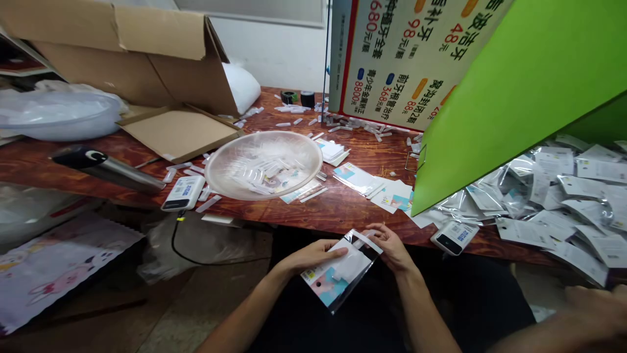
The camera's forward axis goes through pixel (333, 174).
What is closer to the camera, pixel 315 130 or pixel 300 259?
pixel 300 259

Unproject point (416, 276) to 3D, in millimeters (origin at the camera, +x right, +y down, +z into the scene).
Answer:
(176, 287, 329)

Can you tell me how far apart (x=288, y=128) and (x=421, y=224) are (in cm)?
78.2

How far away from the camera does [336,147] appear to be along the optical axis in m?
0.69

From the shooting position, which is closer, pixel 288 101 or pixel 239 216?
pixel 239 216

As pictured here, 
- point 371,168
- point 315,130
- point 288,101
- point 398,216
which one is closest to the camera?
point 398,216

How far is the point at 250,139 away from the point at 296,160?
7.37 inches

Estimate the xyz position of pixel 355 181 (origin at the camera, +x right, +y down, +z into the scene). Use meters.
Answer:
(0.079, 0.030, 0.568)

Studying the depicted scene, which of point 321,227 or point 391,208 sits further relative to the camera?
point 391,208

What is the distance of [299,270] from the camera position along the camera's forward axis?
1.065 feet

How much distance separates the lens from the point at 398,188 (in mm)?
560

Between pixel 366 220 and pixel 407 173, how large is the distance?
320mm

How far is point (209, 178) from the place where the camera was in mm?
424

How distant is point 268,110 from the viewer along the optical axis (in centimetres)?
91.3

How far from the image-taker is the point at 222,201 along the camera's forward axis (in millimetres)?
483

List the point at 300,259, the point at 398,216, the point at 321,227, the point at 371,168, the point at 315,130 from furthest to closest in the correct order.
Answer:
the point at 315,130 → the point at 371,168 → the point at 398,216 → the point at 321,227 → the point at 300,259

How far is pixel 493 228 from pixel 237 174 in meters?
0.88

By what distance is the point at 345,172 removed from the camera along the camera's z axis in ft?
1.95

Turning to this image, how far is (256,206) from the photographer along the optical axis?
0.48 meters

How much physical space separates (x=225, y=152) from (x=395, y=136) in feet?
2.46

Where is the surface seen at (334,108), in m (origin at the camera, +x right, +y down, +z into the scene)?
(0.005, -0.484, 0.850)

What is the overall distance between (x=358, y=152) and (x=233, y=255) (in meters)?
1.07

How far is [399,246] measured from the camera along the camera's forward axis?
1.185 ft
